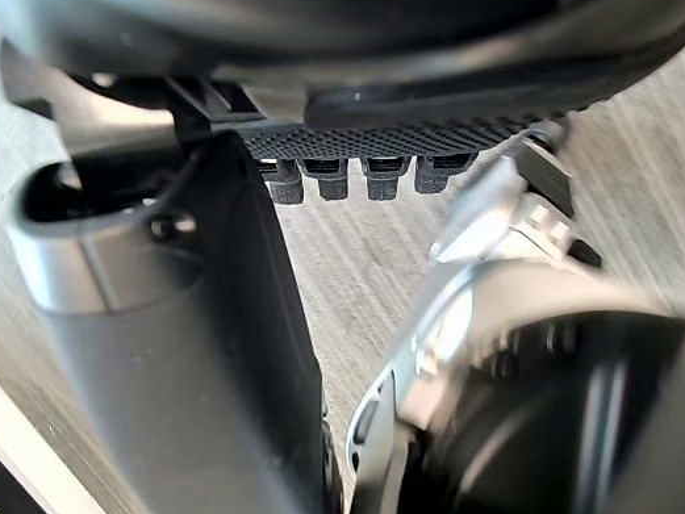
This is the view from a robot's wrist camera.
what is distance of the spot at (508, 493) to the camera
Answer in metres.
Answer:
~0.072 m.
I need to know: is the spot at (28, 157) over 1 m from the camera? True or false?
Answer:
False.
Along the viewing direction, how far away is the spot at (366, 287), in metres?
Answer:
~0.660 m.
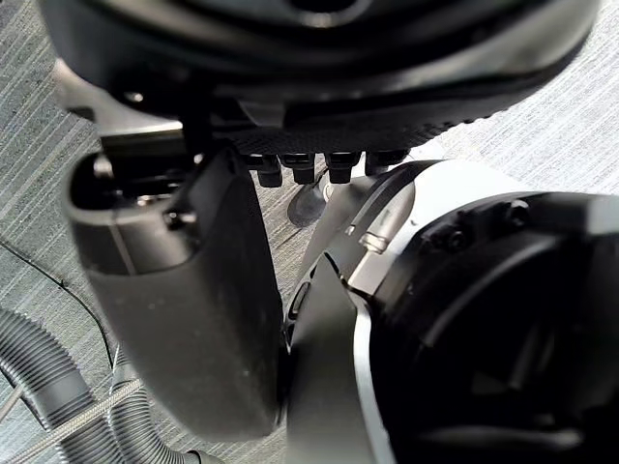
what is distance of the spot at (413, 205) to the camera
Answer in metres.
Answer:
~0.096 m.
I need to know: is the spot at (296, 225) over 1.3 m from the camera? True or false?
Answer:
False.
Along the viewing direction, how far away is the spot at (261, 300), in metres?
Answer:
~0.070 m.
